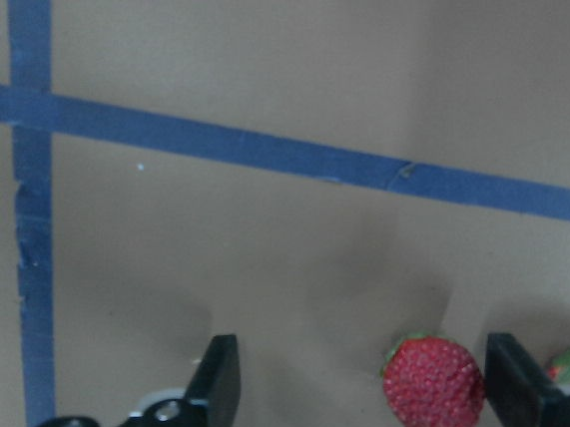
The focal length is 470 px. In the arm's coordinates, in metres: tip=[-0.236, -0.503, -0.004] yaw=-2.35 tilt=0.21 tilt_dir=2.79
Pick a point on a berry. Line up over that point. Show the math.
Berry: pixel (433, 381)
Where the gripper would land: (361, 351)
Offset right in the picture: about 0.018 m
Offset up in the picture: about 0.004 m
Picture right, in the arm's axes = (cos(yaw), sin(yaw)) = (cos(-2.35), sin(-2.35)) = (-0.703, -0.711)
Picture up, in the arm's axes = (-sin(yaw), cos(yaw)) = (0.711, -0.703)
Move = offset right * picture right + offset up * picture up = 0.018 * (-0.703, -0.711) + 0.004 * (0.711, -0.703) = (-0.010, -0.016) m
New position = tip + move = (-0.236, -0.503) + (-0.010, -0.016) = (-0.246, -0.519) m
Length of the move = sqrt((-0.010)^2 + (-0.016)^2) = 0.019 m
Lined up to begin with (within 0.02 m)? 0.019 < 0.02, so yes
